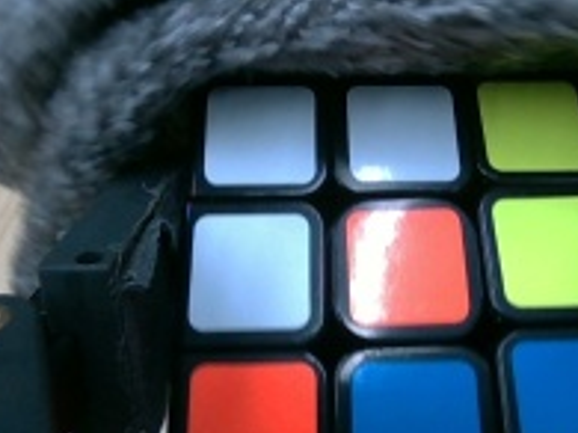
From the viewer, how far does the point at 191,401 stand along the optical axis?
0.259ft

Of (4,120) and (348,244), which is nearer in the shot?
(348,244)

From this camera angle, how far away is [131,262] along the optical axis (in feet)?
0.259

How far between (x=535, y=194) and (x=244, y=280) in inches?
1.63

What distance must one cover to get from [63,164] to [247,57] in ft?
0.109

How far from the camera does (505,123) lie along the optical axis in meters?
0.092

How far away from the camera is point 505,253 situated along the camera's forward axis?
0.274 ft

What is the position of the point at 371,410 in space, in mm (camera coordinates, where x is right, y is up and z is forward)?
(10, -23, 76)

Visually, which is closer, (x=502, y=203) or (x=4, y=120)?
(x=502, y=203)

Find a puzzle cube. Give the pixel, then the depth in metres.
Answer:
(407, 301), 0.082 metres

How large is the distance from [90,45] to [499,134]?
65 millimetres

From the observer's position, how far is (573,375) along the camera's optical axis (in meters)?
0.076

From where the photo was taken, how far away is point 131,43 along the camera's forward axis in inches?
4.01

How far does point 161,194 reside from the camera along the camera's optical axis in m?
0.090

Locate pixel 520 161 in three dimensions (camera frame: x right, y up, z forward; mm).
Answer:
(33, 8, 89)

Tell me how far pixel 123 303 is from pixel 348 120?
0.134ft

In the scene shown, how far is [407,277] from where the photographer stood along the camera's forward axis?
0.273 ft
